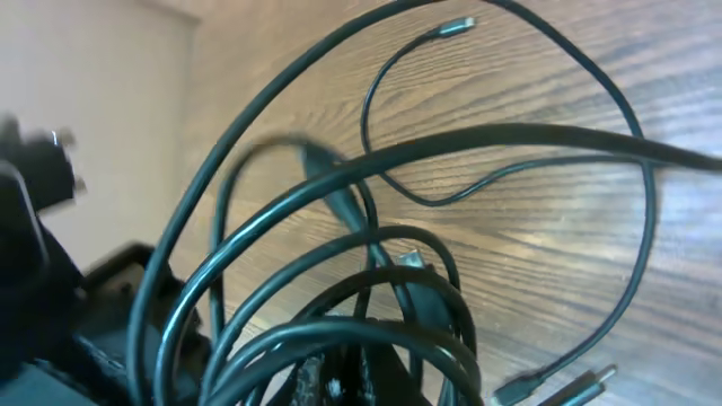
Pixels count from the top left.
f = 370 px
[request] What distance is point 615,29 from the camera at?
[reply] I'd say 8.7 inches.
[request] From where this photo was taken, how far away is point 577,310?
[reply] Close to 8.9 inches.
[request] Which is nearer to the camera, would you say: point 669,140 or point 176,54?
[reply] I'd say point 669,140.
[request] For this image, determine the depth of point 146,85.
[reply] 30.7 inches.
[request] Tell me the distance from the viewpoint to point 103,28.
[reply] Estimated at 28.2 inches.
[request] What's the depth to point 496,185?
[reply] Its depth is about 10.6 inches.
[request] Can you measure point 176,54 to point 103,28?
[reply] I get 5.4 inches.
